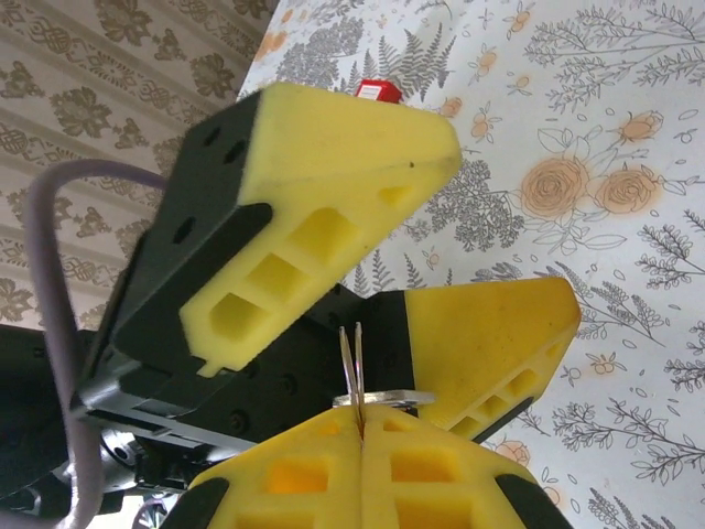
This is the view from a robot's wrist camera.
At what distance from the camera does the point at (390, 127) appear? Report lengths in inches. 3.0 inches
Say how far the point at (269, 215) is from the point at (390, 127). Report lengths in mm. 27 millimeters
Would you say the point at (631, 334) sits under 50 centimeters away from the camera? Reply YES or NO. YES
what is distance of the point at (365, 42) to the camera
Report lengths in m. 0.449 meters
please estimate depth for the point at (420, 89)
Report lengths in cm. 37.3 centimeters
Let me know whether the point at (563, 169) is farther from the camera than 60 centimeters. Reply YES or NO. NO
